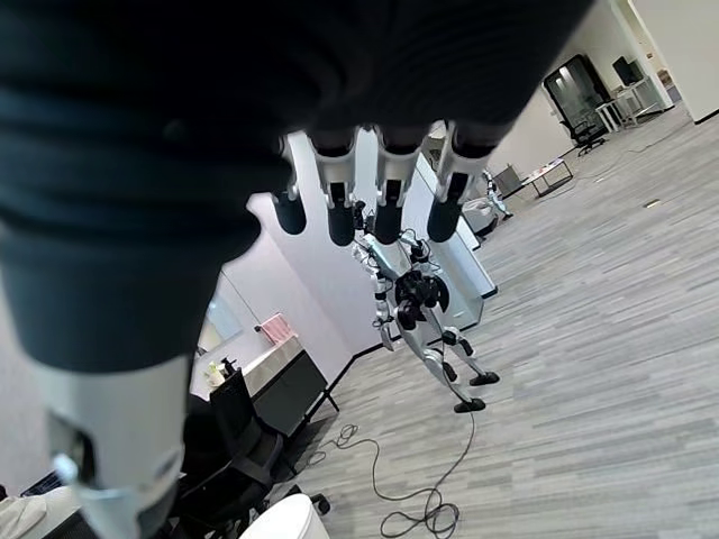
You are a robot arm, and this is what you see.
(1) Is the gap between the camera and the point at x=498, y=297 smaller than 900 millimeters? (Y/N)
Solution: N
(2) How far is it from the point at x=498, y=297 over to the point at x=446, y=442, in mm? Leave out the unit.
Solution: 1131
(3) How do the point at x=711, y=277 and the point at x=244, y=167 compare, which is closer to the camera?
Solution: point at x=244, y=167
